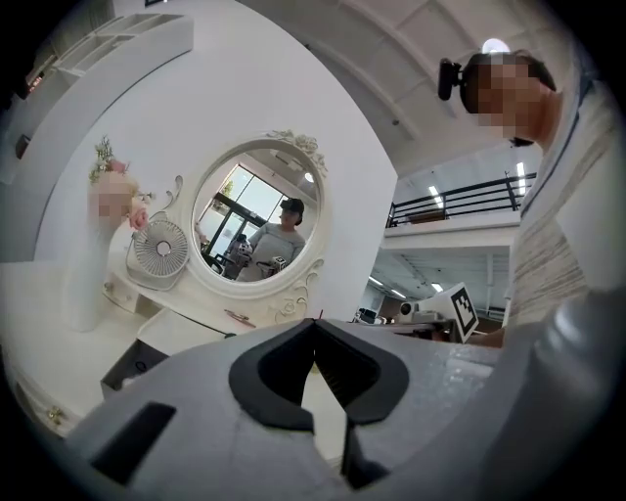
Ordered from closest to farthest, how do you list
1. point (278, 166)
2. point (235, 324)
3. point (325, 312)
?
point (235, 324) → point (278, 166) → point (325, 312)

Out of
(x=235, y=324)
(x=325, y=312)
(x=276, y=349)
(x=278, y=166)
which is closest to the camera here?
(x=276, y=349)

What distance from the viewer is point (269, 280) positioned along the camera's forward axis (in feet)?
1.700

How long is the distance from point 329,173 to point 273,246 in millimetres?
405

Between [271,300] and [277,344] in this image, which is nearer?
[277,344]

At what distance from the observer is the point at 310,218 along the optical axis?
24.86 inches

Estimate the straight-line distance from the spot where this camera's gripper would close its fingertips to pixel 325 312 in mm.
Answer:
584

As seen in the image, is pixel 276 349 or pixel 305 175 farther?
pixel 305 175

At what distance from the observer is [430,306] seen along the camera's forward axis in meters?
0.153

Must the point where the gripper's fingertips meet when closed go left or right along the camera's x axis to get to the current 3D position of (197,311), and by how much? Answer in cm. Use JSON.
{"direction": "left", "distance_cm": 33.4}

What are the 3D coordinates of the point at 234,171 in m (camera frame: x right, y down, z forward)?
(-0.303, -0.293, 0.493)

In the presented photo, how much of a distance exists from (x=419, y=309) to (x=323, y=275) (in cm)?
47.1

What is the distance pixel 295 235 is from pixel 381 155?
2.893 feet

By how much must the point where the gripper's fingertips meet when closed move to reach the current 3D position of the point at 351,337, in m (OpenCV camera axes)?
(0.014, -0.001, -0.033)

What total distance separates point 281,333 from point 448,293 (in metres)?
0.187

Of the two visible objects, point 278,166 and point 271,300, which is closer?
point 271,300

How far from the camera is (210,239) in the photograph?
1.510 ft

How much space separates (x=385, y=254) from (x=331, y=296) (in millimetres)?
3332

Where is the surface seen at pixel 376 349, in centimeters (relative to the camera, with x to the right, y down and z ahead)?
(3.1, 5.1, 6.2)

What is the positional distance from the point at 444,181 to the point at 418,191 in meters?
0.922

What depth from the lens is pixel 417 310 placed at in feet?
0.572

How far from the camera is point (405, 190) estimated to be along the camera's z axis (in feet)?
13.527

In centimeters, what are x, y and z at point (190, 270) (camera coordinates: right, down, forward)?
(-38.2, 7.1, 38.0)

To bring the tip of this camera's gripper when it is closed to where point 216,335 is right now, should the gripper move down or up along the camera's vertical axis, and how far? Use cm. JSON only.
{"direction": "down", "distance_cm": 17.2}

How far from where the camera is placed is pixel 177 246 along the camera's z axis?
32.2cm

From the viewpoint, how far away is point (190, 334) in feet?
0.826

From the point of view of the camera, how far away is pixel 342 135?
0.699 meters
